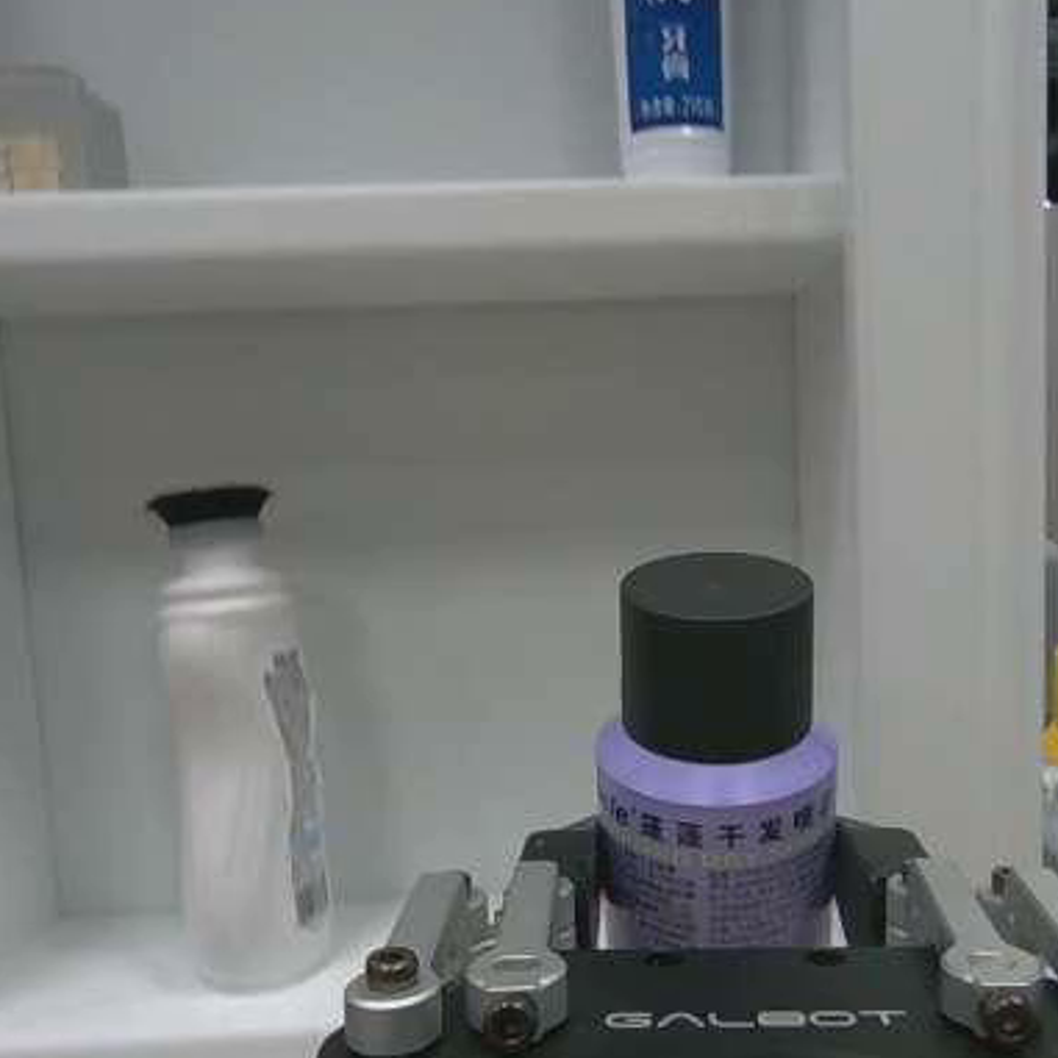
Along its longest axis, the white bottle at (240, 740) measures 6 inches.
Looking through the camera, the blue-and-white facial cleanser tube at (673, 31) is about 12 inches away.
